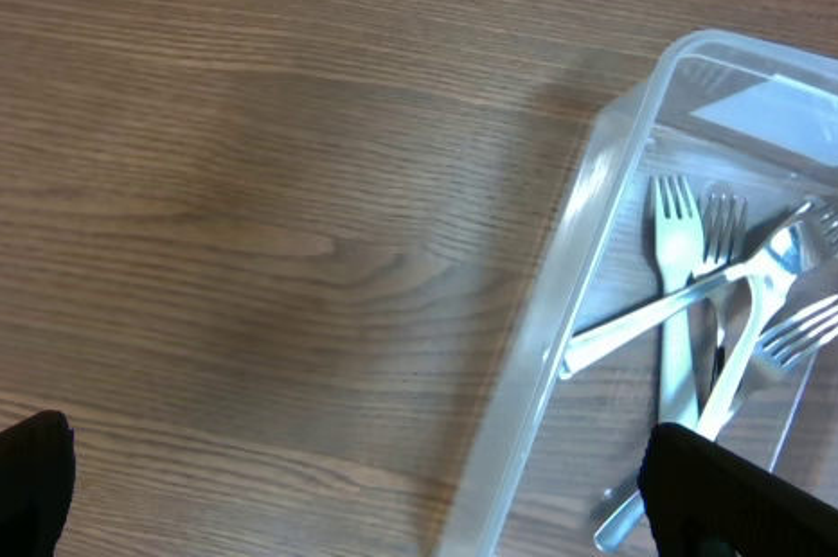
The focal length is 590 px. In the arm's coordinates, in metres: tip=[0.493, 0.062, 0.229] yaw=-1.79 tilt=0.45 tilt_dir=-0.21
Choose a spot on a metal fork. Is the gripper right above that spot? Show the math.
Metal fork: at (793, 340)
Spot straight below the gripper: (363, 294)
Gap right in the image ≈ 0.241 m
Gap up in the image ≈ -0.024 m
Image right, in the arm's axes = (cos(yaw), sin(yaw)) = (cos(-1.79), sin(-1.79)) = (-0.217, -0.976)
Image up, in the arm's axes = (-sin(yaw), cos(yaw)) = (0.976, -0.217)
Move = gap right × image right + gap up × image up = 0.241 × (-0.217, -0.976) + (-0.024) × (0.976, -0.217) = (-0.076, -0.230) m
Target = tip + move = (0.493, 0.062) + (-0.076, -0.230) = (0.417, -0.168) m
Length of the move = √((-0.076)² + (-0.230)²) = 0.242 m
Lined up (within 0.02 m)? 0.242 ≥ 0.02, so no
